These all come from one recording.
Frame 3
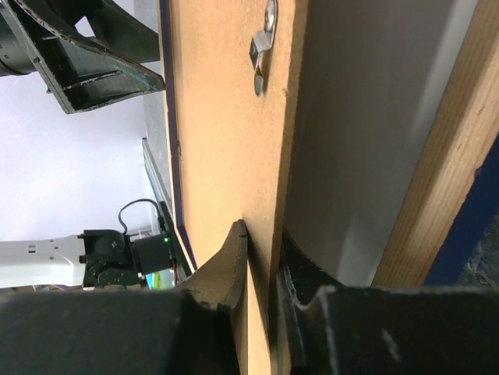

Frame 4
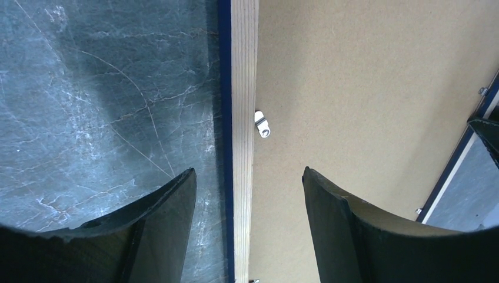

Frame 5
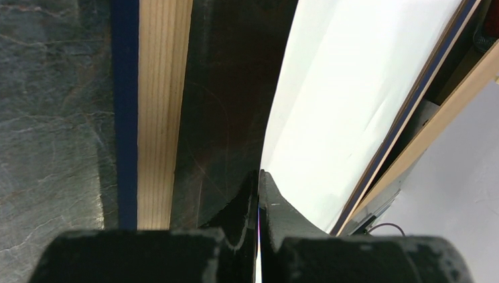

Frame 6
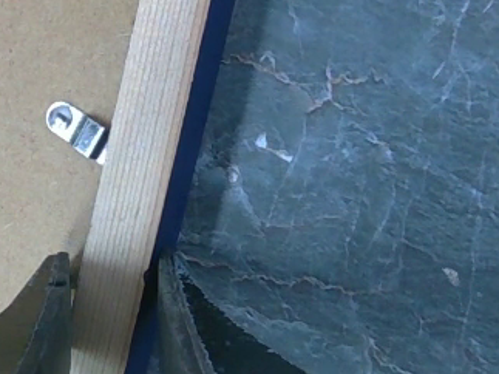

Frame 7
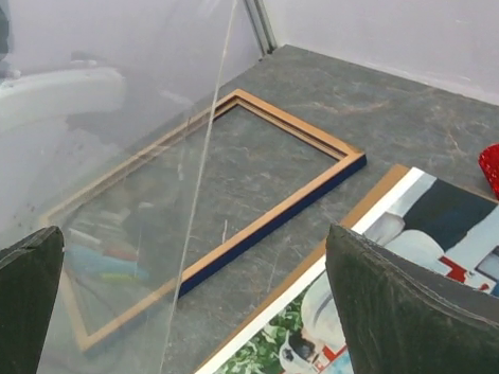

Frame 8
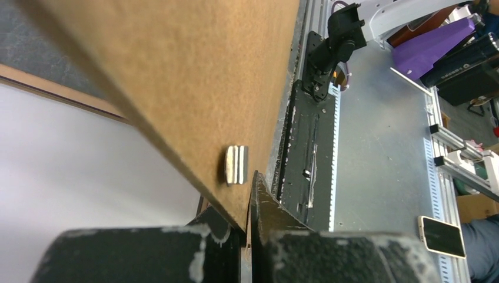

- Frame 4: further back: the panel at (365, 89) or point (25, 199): the panel at (365, 89)
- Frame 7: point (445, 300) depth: 8.9 centimeters
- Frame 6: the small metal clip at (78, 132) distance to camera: 14.7 centimeters
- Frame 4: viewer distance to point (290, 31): 14.9 centimeters
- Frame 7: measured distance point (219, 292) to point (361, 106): 37.3 centimeters
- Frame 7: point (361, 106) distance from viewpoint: 73.2 centimeters
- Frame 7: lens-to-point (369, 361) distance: 11.6 centimeters
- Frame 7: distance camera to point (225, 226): 63.0 centimeters
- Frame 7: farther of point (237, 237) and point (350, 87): point (350, 87)
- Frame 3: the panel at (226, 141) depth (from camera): 16.3 centimeters
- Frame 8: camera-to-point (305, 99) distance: 57.3 centimeters
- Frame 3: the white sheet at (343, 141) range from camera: 13.6 centimeters
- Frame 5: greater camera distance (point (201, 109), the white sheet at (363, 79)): the white sheet at (363, 79)
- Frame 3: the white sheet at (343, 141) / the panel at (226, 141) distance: 5.6 centimeters
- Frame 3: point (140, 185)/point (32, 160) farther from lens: point (140, 185)
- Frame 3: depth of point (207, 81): 19.5 centimeters
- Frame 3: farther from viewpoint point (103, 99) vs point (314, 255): point (103, 99)
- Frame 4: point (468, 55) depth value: 24.1 centimeters
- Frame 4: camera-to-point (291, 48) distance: 15.5 centimeters
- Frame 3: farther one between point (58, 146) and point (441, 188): point (58, 146)
